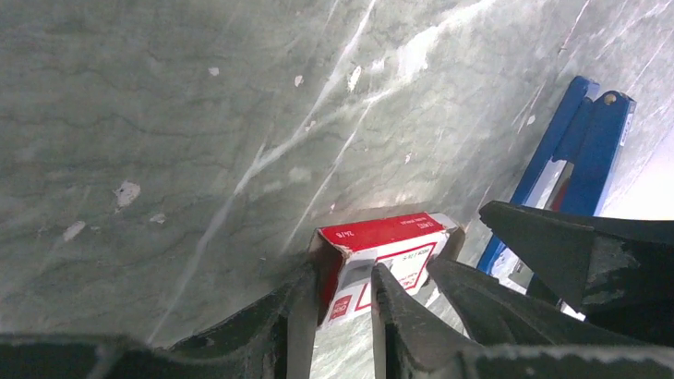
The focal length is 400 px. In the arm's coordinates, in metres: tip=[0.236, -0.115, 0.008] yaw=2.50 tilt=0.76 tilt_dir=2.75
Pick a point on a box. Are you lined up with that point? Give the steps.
Box: pixel (399, 241)
Going straight down, the gripper lands at: (342, 265)
Gap right in the picture ≈ 0.024 m
Gap up in the picture ≈ 0.002 m
Picture right, in the arm's axes = (cos(yaw), sin(yaw)) = (cos(2.50), sin(2.50)) = (-0.801, 0.598)
Picture up, in the arm's axes = (-sin(yaw), cos(yaw)) = (-0.598, -0.801)
Move = gap right × picture right + gap up × picture up = 0.024 × (-0.801, 0.598) + 0.002 × (-0.598, -0.801) = (-0.020, 0.013) m
Goal = tip + move = (0.236, -0.115) + (-0.020, 0.013) = (0.216, -0.102) m
Distance to move = √((-0.020)² + 0.013²) = 0.024 m
Lined up (within 0.02 m)? 0.024 ≥ 0.02, so no
